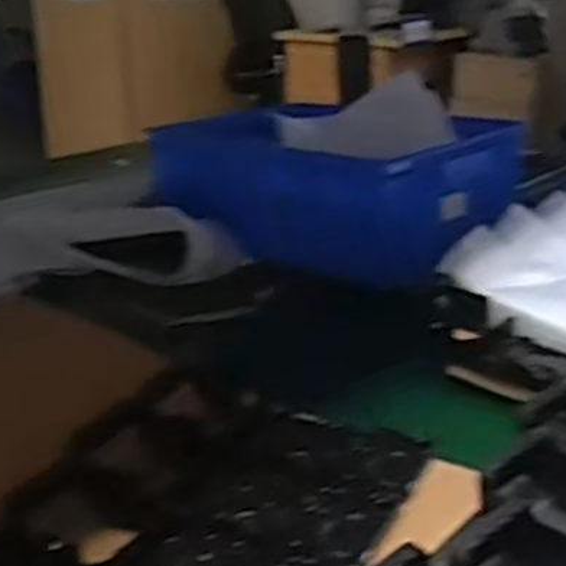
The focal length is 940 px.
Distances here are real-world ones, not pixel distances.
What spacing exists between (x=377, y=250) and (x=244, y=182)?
192 millimetres

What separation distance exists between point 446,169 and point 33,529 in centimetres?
64.8

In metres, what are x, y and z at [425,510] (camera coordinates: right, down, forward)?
(0.090, 0.143, 0.601)

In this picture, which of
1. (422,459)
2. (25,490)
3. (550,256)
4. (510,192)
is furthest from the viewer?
(510,192)

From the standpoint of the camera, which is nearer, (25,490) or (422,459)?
(25,490)

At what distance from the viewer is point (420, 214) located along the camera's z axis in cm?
102.8

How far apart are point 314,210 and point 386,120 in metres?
0.277

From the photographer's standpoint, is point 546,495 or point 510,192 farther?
point 510,192

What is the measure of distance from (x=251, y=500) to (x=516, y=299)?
36.1 centimetres

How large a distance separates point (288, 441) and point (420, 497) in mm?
128

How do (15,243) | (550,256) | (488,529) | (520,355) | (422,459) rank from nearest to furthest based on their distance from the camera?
(488,529) < (422,459) < (520,355) < (550,256) < (15,243)

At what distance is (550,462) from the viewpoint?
2.181 feet

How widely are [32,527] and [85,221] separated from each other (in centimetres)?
56.0

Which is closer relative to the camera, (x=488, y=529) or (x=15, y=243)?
(x=488, y=529)

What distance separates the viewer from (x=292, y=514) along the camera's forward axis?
622 mm

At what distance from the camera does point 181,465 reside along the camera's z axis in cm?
66.4

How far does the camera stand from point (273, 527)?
0.610 metres

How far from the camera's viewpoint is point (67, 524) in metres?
0.592

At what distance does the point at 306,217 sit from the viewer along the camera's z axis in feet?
3.609

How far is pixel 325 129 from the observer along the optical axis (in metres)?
1.297

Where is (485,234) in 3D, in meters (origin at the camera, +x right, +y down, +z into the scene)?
(0.207, -0.049, 0.953)

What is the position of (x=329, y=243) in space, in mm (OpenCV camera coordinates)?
(55, -46, 1093)

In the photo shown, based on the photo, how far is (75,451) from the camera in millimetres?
670
